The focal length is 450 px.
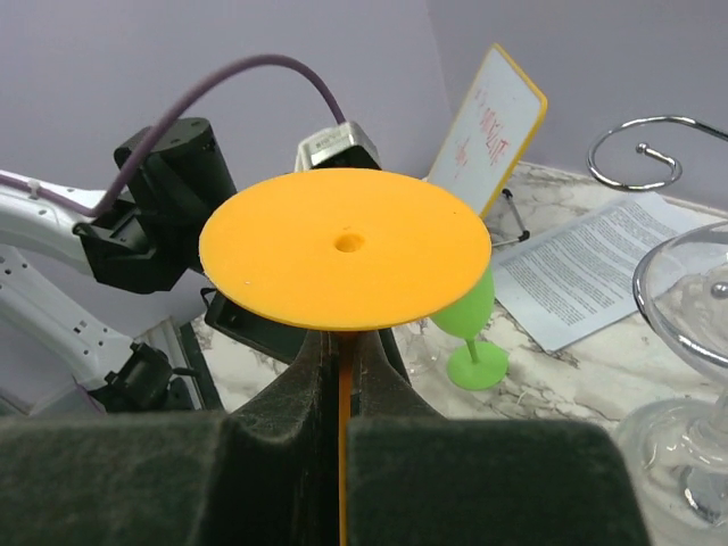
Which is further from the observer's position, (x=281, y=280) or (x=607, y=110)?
(x=607, y=110)

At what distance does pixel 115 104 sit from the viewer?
68.3cm

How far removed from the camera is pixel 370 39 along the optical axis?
852 mm

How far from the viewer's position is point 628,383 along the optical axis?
18.66 inches

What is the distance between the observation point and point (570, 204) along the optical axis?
2.443 feet

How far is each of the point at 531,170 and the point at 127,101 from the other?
0.721 meters

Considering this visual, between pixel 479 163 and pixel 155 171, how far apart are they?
1.550ft

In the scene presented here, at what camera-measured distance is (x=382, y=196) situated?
13.1 centimetres

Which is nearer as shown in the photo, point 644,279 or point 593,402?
point 644,279

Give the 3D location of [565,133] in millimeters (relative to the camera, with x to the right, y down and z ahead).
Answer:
(350, -251, 780)

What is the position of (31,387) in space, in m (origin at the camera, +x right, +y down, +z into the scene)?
(-0.600, 0.198, 0.786)

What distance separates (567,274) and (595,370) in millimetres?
165

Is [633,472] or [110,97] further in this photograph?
[110,97]

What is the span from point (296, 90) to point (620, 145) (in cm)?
56.3

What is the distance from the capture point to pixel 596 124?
0.717 m

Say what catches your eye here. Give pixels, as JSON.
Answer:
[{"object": "clear glass", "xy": [683, 296]}]

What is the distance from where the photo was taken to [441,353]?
0.590 meters

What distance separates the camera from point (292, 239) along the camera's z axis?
0.366 feet
